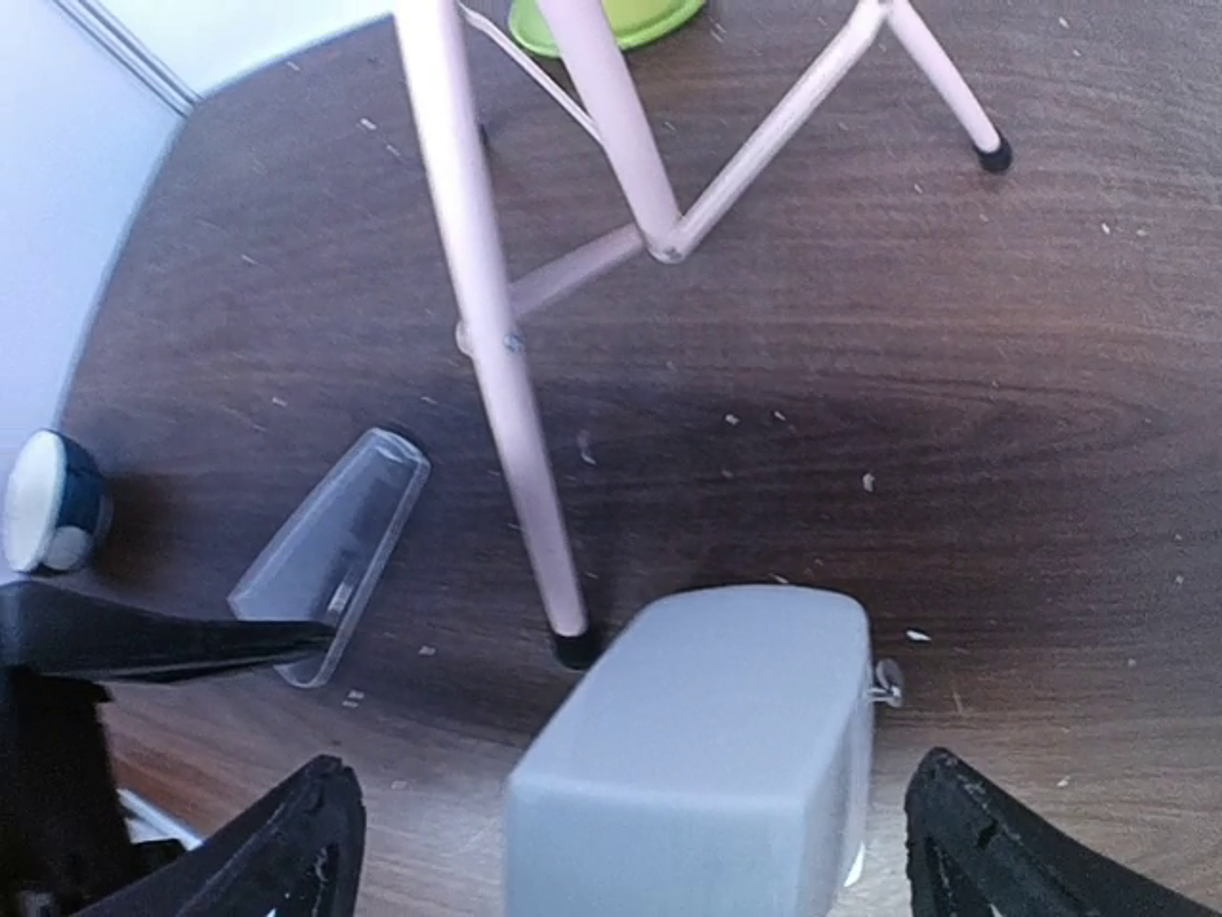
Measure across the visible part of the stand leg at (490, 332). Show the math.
Physical size ≈ 1.4 cm
Opposite edges: (466, 338), (516, 327)
Size in the image = √((516 − 466)² + (338 − 327)²) = 51 px
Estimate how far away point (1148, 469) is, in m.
0.225
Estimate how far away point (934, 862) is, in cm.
7.9
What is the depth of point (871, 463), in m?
0.265
